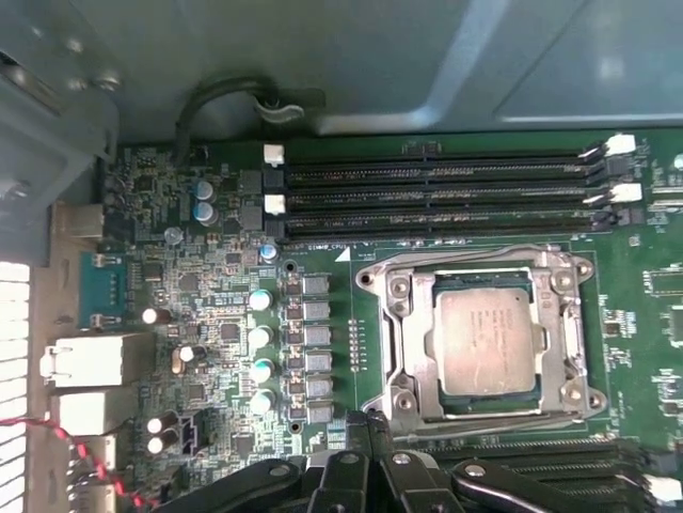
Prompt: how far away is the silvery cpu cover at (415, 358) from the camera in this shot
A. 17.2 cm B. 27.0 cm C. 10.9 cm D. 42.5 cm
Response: A

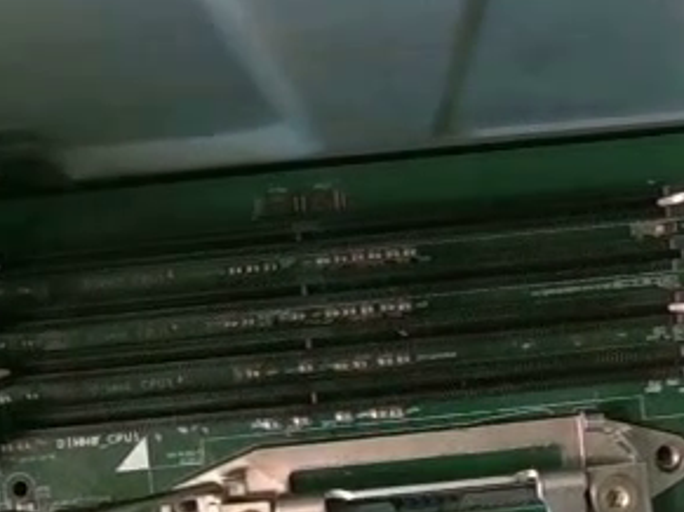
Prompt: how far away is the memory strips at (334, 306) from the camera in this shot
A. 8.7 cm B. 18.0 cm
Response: B

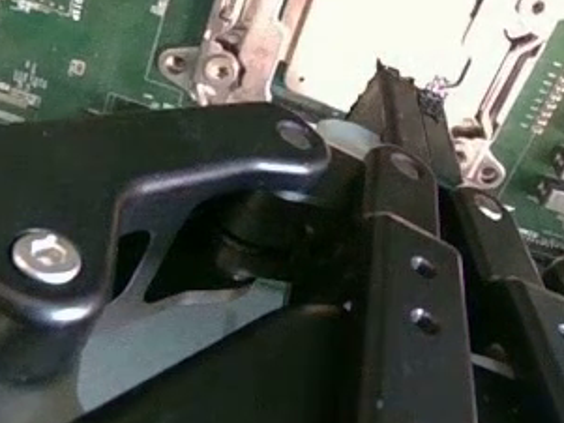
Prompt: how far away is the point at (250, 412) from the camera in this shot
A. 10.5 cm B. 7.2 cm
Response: B

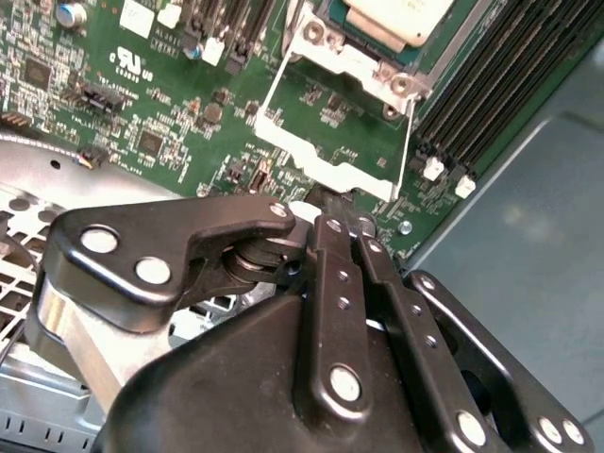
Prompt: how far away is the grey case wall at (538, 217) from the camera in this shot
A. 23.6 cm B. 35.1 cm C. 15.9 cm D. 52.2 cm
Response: C

